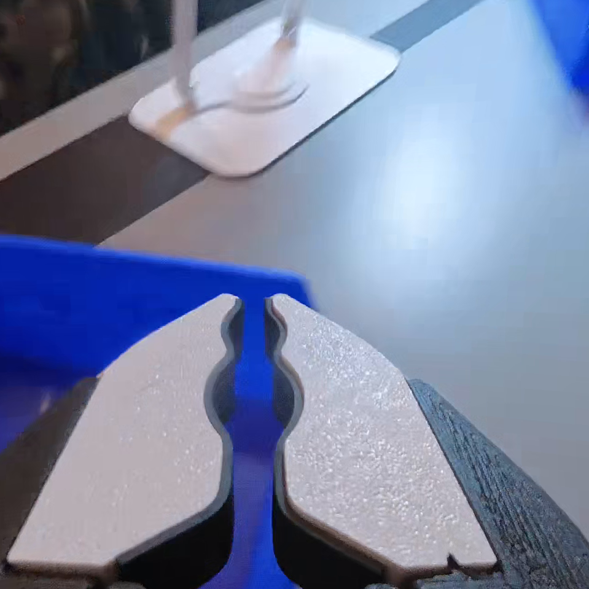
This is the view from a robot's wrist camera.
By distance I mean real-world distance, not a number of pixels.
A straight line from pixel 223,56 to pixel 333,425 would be 52 centimeters long.
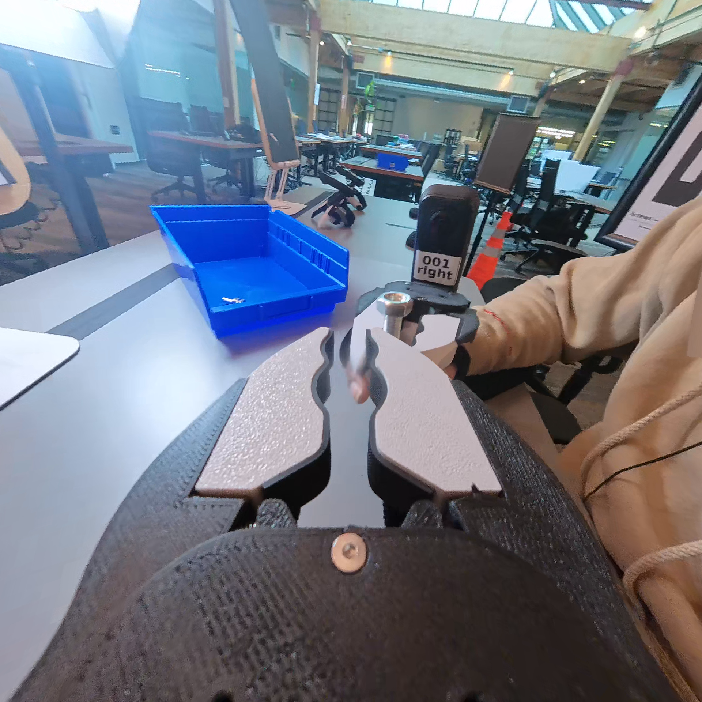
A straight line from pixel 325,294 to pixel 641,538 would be 40 centimeters long.
